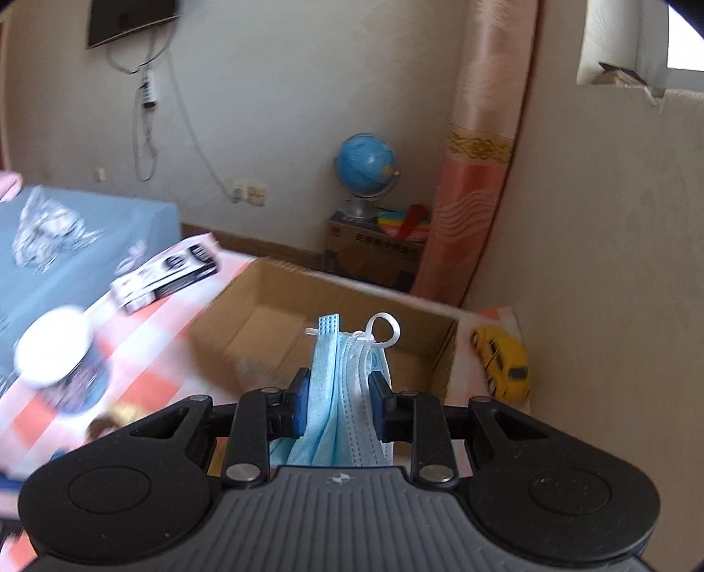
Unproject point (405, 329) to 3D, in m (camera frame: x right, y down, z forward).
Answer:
(0.068, 0.030, 0.341)

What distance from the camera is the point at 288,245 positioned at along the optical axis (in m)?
1.435

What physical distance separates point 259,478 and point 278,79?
131.2 cm

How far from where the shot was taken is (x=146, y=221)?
759mm

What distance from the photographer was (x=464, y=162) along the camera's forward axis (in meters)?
0.652

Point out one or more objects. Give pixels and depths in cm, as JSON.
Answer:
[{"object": "open cardboard box", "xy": [263, 317], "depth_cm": 38.0}, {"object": "yellow toy car", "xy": [504, 361], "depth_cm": 32.3}, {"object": "folded blue face mask", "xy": [340, 396], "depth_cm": 12.1}]

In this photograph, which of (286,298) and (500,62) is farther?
(500,62)

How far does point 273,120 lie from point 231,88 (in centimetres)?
24.3

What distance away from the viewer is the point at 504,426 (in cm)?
7.5

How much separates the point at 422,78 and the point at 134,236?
101.7 centimetres

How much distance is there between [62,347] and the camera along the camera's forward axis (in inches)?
8.95

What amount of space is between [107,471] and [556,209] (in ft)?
1.644

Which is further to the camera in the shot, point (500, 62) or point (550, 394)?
point (500, 62)

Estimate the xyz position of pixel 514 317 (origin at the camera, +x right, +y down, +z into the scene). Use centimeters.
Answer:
(26.4, 2.5, 44.9)

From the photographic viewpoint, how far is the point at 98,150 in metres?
1.380

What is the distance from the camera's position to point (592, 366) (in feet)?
0.727

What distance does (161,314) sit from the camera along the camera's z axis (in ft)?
1.241

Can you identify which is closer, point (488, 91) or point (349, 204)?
point (488, 91)
